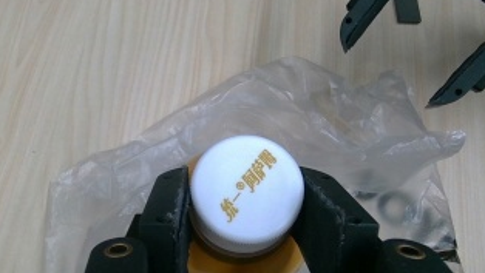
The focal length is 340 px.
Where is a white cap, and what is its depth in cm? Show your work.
Position in the image: (246, 179)
Opposite edges: (192, 195), (301, 195)
Span in the image = 301 − 192 = 109 px
Physical span ≈ 2.4 cm
Distance from the camera = focal length × physical span / span in the image = 340 × 2.4 / 109 = 7.5 cm
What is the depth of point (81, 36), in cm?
30.6
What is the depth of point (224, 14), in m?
0.312
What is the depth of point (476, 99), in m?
0.283
